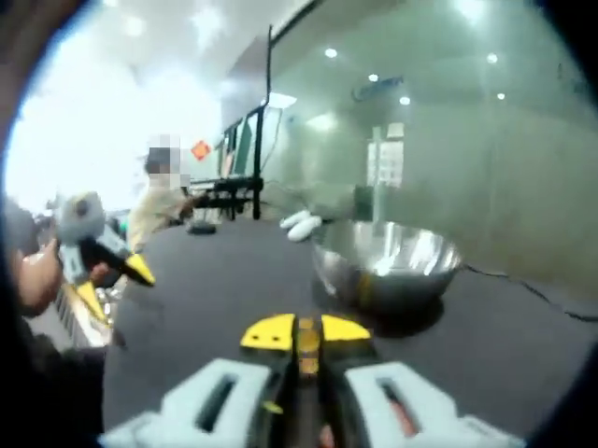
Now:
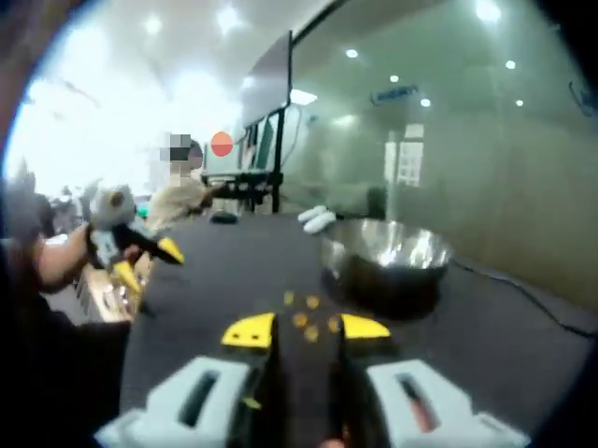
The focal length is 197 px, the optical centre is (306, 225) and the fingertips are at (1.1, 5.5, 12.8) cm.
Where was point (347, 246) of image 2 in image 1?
[342, 254]
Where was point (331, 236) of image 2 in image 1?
[322, 243]
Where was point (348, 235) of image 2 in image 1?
[343, 241]
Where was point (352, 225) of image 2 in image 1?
[347, 229]
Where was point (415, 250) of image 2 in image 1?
[416, 253]
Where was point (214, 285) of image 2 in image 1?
[195, 306]
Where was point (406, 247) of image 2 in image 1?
[407, 251]
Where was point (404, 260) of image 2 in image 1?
[405, 265]
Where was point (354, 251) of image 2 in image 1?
[350, 258]
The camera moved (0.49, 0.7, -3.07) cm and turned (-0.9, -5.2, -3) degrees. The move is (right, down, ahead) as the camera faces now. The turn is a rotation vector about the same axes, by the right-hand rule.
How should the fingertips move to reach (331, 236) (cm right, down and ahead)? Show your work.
In image 1: (322, 243)
Lens distortion: small
Without the rotation = (322, 243) rotated by (0.9, 5.2, 3) degrees = (339, 241)
Parallax in x = 339 - 331 = 8 px, too small to triangulate
Depth ≈ 30.8 cm
Right of the camera = (x - centre x) * depth / focal length = (331 - 306) * 30.8 / 197 = 3.9 cm
Down from the camera = (y - centre y) * depth / focal length = (236 - 225) * 30.8 / 197 = 1.7 cm
Offset = (right, down, depth) - fingertips = (3.9, 1.7, 30.8) - (1.1, 5.5, 12.8) = (2.8, -3.8, 18.0) cm
Between the fingers? no
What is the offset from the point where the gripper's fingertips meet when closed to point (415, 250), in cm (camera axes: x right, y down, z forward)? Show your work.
In image 1: (416, 253)
Lens distortion: too large to triangulate
Depth ≈ 29.6 cm
Right of the camera ≈ 18.4 cm
Down from the camera ≈ 4.2 cm
Offset = (right, down, depth) - fingertips = (18.4, 4.2, 29.6) - (1.1, 5.5, 12.8) = (17.3, -1.3, 16.8) cm
Between the fingers? no
